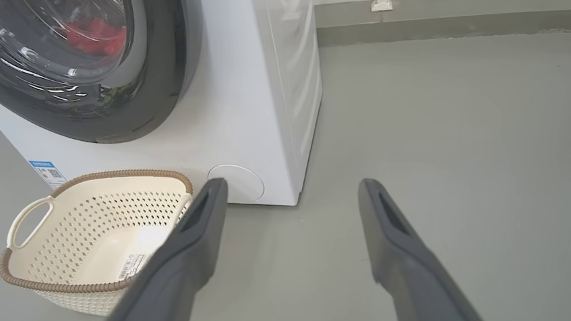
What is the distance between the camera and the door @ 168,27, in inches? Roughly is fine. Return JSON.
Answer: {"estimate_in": 14}
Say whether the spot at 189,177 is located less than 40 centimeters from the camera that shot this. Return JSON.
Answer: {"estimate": false}
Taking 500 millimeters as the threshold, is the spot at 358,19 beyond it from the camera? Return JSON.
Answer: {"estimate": true}
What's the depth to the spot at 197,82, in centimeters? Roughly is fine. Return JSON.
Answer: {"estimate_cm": 45}
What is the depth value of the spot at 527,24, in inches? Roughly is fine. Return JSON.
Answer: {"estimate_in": 36}
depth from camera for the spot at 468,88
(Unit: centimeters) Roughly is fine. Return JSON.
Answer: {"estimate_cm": 79}
